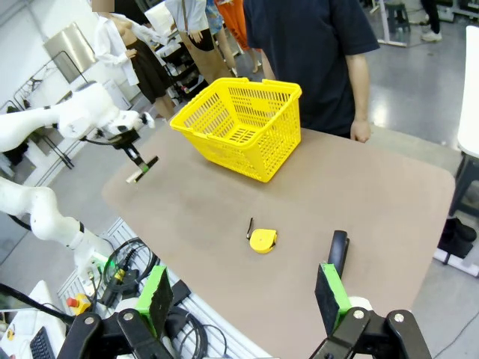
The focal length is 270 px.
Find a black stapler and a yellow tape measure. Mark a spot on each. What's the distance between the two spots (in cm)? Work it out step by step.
Black stapler: pixel (339, 250), depth ≈ 51.3 cm
Yellow tape measure: pixel (263, 241), depth ≈ 63.0 cm
Offset in the image plane ≈ 14.6 cm
Depth offset = 63.0 - 51.3 = 11.7 cm
Total distance = √(offset in the image plane² + depth offset²) = √(14.6² + 11.7²) = 18.7 cm
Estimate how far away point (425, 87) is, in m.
2.019
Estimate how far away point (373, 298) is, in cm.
47.0
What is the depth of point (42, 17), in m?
2.740
